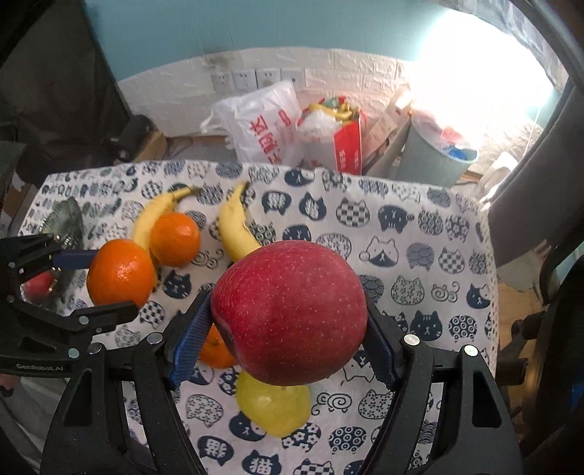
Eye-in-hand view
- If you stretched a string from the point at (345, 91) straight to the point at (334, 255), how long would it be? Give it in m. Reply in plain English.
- roughly 0.729 meters
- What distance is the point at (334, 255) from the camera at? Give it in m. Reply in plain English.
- Maybe 0.099 meters.
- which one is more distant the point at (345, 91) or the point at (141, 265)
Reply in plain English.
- The point at (345, 91) is further away.
